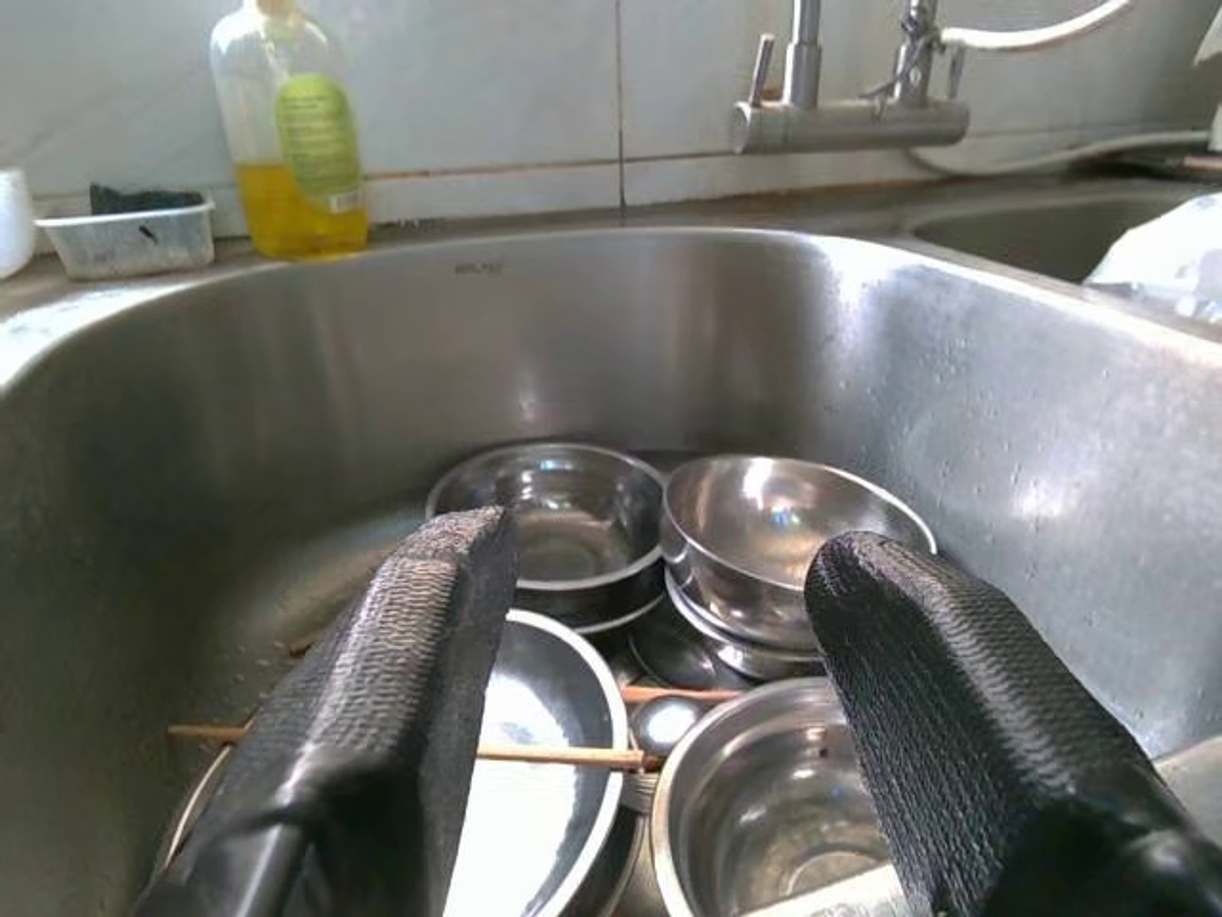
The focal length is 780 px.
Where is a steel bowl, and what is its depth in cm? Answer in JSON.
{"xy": [749, 520], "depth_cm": 47.4}
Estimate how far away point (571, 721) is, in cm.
34.6
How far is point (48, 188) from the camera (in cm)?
46.1
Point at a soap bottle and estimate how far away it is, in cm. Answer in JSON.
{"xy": [287, 113], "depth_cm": 42.6}
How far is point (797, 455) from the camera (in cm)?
53.7
